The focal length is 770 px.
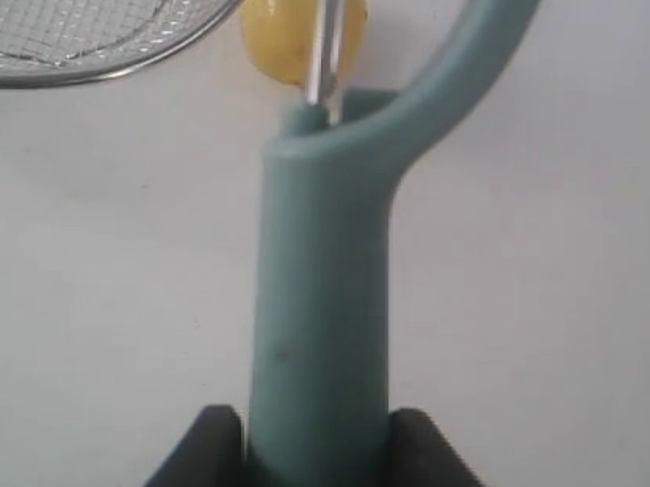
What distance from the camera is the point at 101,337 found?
33.5 centimetres

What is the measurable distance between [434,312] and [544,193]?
84mm

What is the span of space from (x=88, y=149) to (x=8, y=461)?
0.465 feet

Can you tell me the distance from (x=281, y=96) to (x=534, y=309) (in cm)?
15.9

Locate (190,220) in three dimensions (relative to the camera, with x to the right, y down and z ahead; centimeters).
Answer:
(-6.2, -1.1, 35.6)

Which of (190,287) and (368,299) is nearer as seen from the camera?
(368,299)

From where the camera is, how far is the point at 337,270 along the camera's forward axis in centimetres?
10.4

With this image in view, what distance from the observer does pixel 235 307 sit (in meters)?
0.347

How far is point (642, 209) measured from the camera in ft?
1.273

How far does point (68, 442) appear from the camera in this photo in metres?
0.320

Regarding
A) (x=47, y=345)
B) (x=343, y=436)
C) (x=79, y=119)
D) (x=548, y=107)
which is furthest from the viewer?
(x=548, y=107)

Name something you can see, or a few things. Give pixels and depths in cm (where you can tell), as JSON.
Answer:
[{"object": "basket", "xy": [49, 72]}, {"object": "lemon", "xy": [278, 16], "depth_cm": 33.4}]

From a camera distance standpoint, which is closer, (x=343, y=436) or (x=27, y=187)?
(x=343, y=436)

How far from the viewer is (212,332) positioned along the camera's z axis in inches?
13.48

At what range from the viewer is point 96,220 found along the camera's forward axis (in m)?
0.350

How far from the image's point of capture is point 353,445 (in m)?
0.103

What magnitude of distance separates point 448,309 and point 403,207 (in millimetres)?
53

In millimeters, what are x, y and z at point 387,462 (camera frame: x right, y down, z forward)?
(8, 29, 103)
